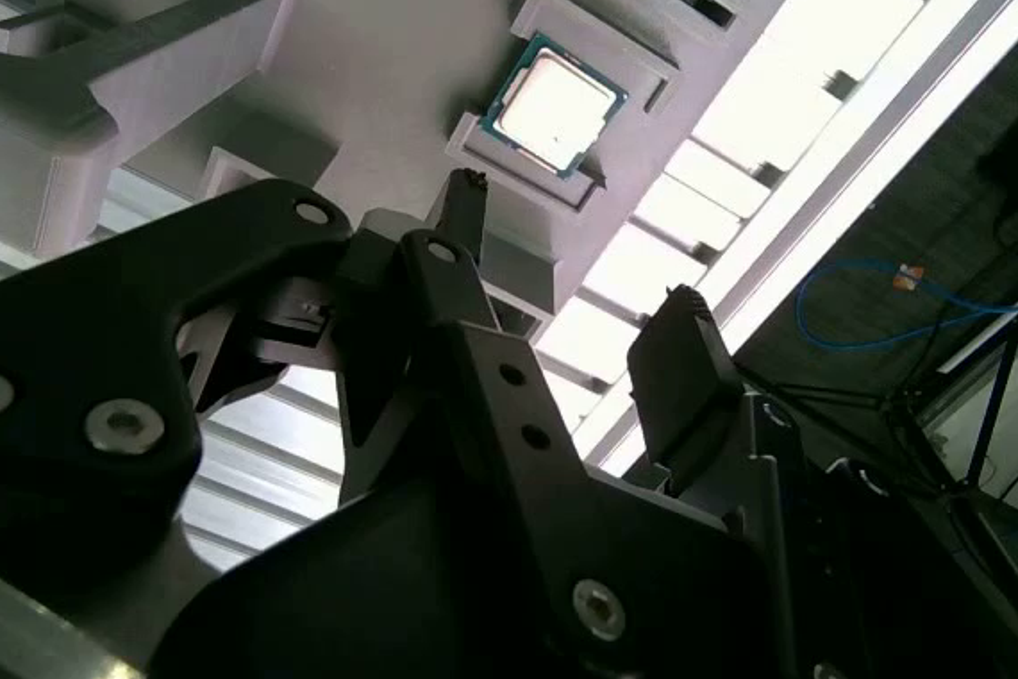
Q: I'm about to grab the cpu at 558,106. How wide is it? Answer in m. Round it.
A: about 0.04 m
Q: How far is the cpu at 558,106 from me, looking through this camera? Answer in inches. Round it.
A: about 9 in
